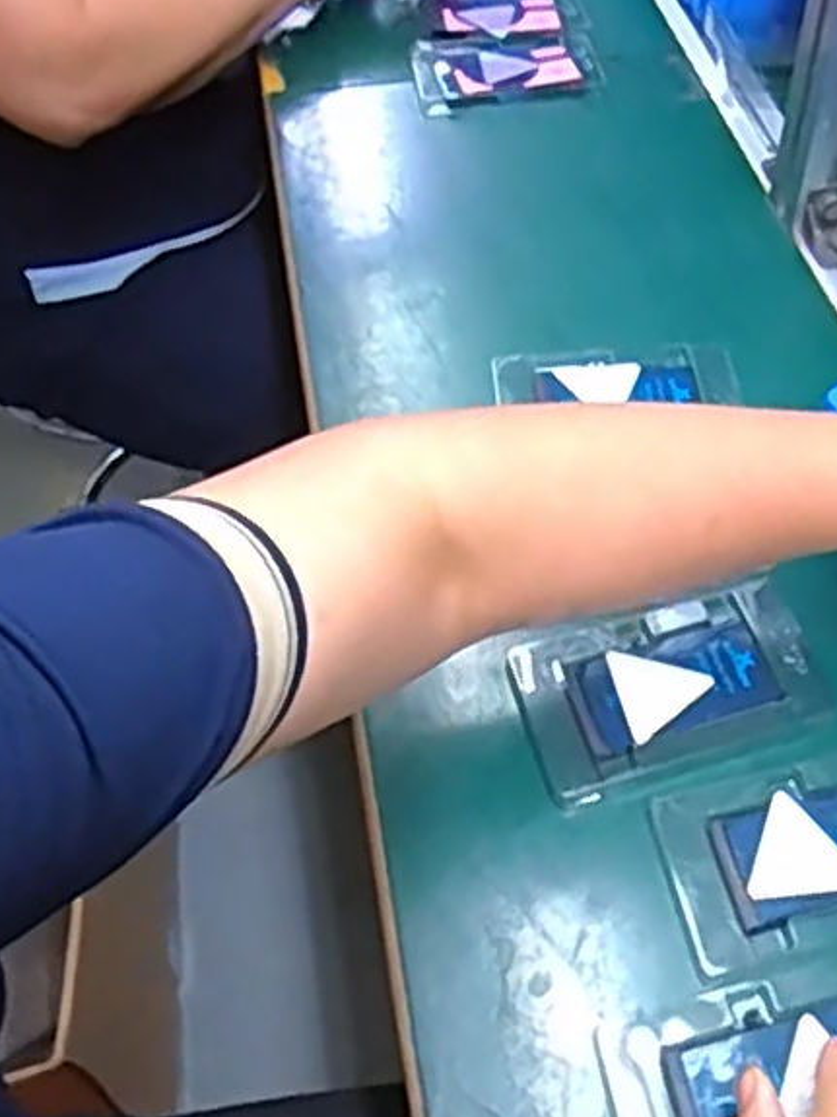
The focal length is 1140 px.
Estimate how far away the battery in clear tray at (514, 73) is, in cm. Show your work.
Edges: (412, 76), (595, 74)
Actual span: about 12.8 cm
Span in pixels = sqrt((595 - 412)^2 + (76 - 74)^2) = 183 px
Depth = focal length * actual span / span in pixels = 1140 * 12.8 / 183 = 79.7 cm
